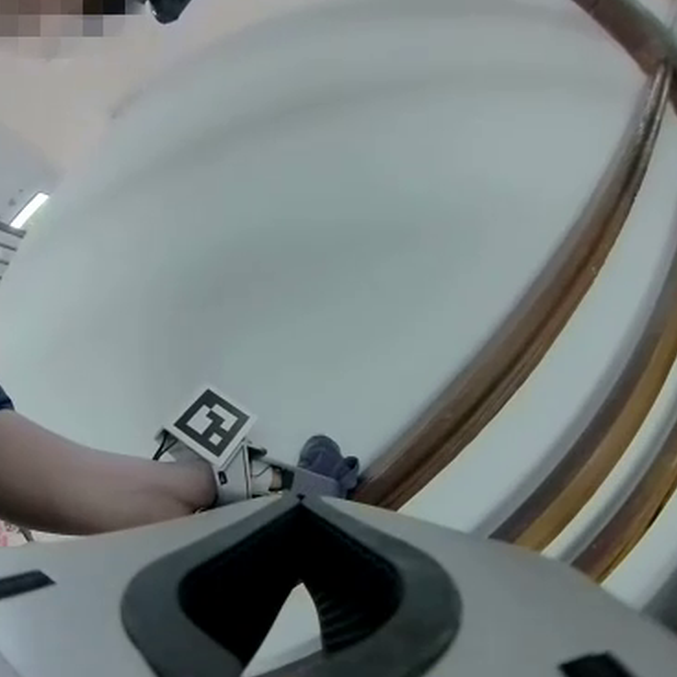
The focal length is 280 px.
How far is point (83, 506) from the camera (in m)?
0.166
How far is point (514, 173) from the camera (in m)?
0.340
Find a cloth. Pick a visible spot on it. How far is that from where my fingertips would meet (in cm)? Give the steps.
Where the fingertips would meet: pixel (294, 497), depth ≈ 10.7 cm
Cloth: pixel (321, 457), depth ≈ 31.2 cm
Forward = object depth - fingertip depth = 31.2 - 10.7 = 20.5 cm
Right of the fingertips ≈ 1.8 cm
Down from the fingertips ≈ 5.1 cm
Total distance = √(forward² + right² + down²) = √(20.5² + 1.8² + 5.1²) = 21.2 cm
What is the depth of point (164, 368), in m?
0.446
